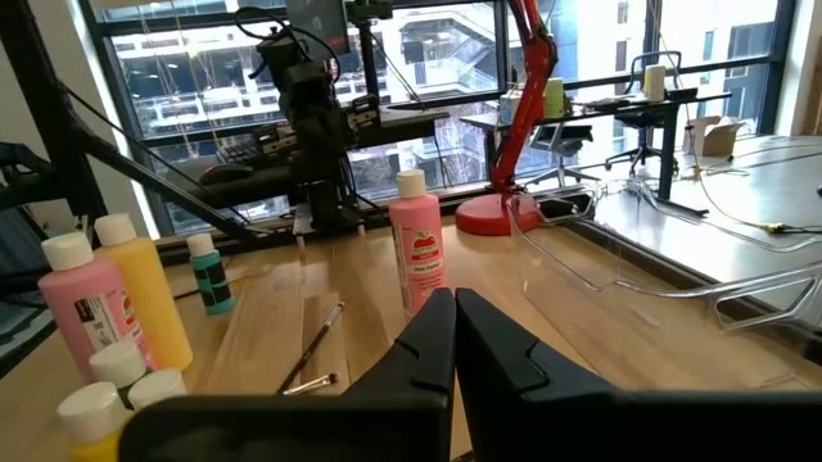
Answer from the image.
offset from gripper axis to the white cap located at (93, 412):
Left by 19 centimetres, then down by 12 centimetres.
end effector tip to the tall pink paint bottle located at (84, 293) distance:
34 centimetres.
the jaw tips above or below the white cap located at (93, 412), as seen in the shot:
Above.
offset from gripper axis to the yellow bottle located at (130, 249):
Left by 27 centimetres, then down by 9 centimetres.
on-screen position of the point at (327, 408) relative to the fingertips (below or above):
Below.
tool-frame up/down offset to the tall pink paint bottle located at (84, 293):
Down by 10 centimetres.
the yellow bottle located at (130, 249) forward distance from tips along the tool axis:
24 centimetres.
